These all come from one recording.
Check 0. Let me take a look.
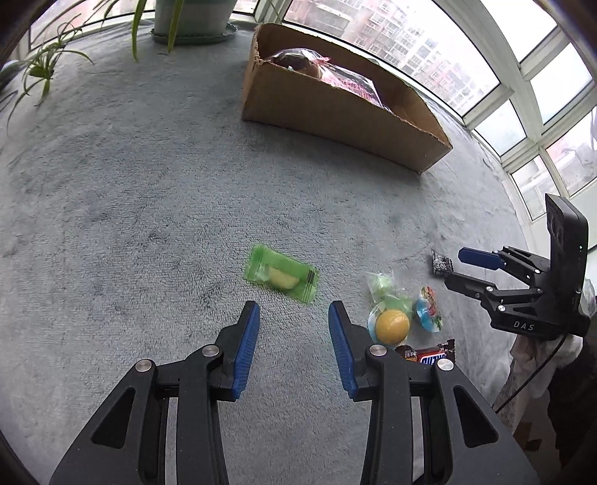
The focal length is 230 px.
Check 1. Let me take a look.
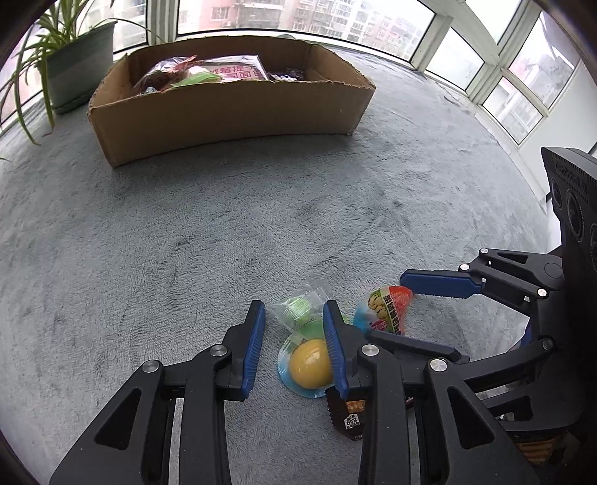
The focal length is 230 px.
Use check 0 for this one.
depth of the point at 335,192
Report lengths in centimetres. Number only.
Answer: 19.1
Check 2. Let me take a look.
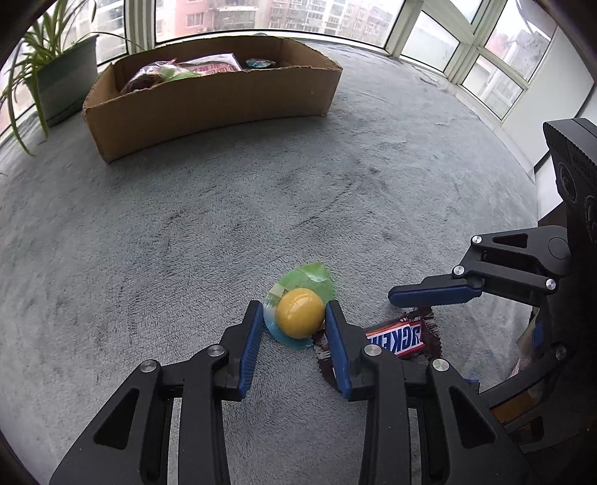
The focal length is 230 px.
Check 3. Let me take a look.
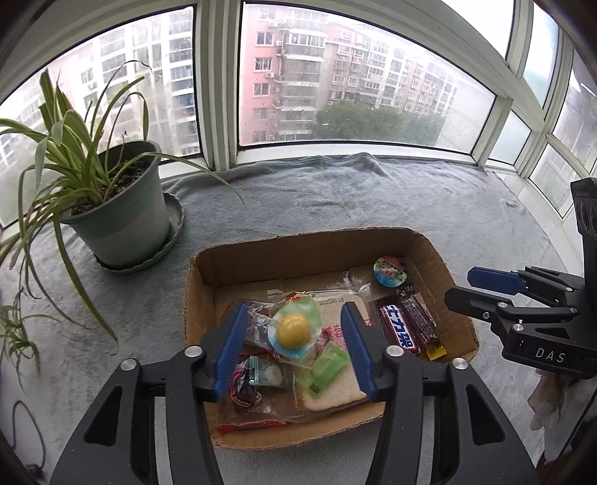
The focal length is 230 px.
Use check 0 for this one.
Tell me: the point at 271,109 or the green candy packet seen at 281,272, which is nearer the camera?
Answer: green candy packet seen at 281,272
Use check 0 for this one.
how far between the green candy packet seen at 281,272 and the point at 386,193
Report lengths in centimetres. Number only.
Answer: 14.9
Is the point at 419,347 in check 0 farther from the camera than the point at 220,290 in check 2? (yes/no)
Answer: Yes
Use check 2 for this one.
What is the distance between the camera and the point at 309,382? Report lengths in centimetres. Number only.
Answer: 11.3
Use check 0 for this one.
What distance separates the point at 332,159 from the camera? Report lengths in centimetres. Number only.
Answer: 20.6
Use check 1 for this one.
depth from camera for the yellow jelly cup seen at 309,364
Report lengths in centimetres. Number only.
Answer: 10.4
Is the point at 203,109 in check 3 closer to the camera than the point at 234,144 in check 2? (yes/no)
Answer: No
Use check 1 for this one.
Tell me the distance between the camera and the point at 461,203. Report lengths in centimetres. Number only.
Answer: 22.9
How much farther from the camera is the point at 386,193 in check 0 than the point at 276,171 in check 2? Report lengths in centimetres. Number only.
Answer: 4.2
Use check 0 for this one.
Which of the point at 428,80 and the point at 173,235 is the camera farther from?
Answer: point at 428,80
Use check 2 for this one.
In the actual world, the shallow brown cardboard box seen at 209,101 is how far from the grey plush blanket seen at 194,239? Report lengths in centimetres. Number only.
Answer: 12.1
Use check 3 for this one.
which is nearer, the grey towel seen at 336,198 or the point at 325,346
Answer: point at 325,346
